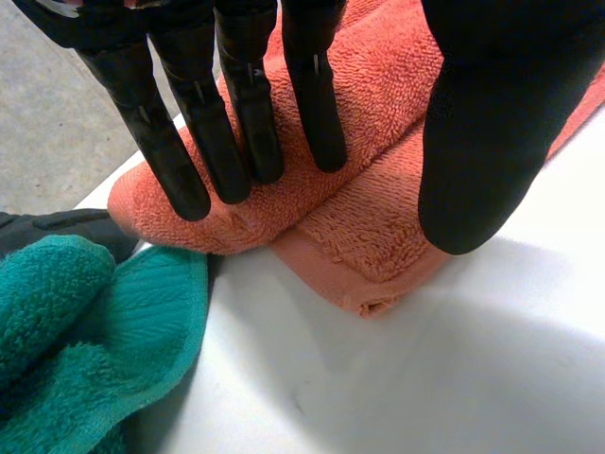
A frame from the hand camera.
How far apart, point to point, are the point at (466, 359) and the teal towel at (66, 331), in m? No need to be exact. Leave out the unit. 0.14
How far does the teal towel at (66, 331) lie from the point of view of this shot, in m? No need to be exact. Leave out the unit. 0.14
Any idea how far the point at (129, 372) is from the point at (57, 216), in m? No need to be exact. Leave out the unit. 0.14
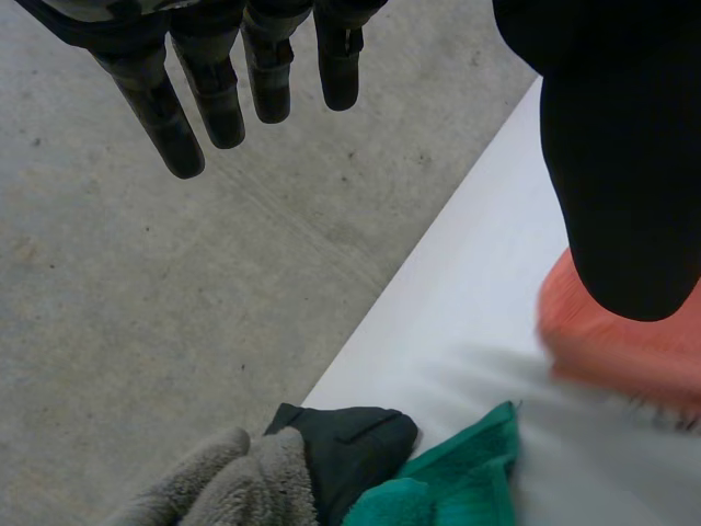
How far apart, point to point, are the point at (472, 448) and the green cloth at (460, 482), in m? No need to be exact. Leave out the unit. 0.03
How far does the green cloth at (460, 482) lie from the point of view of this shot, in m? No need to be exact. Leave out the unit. 0.23
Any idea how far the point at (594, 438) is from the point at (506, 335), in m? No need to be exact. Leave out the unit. 0.11
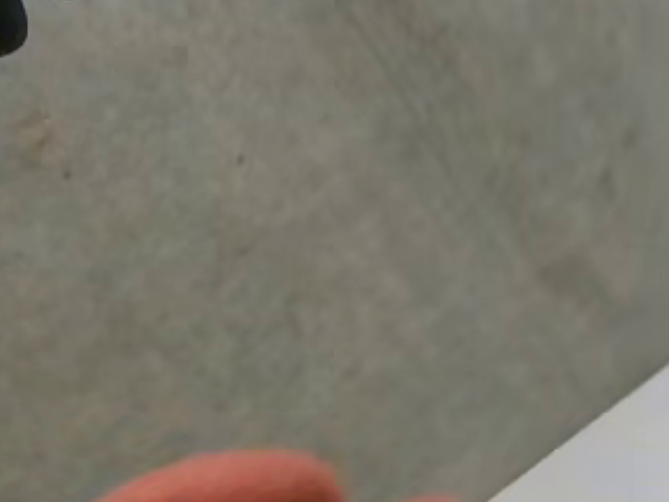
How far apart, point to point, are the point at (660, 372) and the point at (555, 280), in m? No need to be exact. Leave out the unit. 0.11
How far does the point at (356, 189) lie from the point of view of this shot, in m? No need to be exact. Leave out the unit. 0.67
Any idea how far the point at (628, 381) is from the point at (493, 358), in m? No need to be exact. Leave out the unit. 0.12
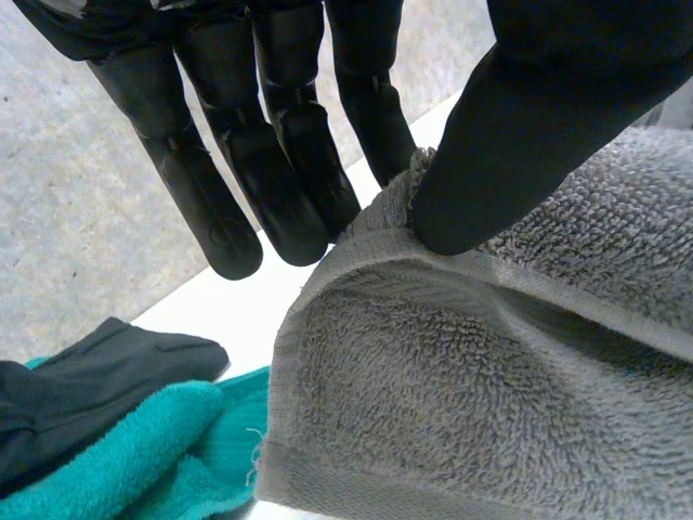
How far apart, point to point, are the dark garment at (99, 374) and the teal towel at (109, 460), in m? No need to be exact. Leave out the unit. 0.09
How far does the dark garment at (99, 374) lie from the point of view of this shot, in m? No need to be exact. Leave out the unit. 0.28
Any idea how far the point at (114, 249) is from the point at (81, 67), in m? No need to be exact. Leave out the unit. 0.24
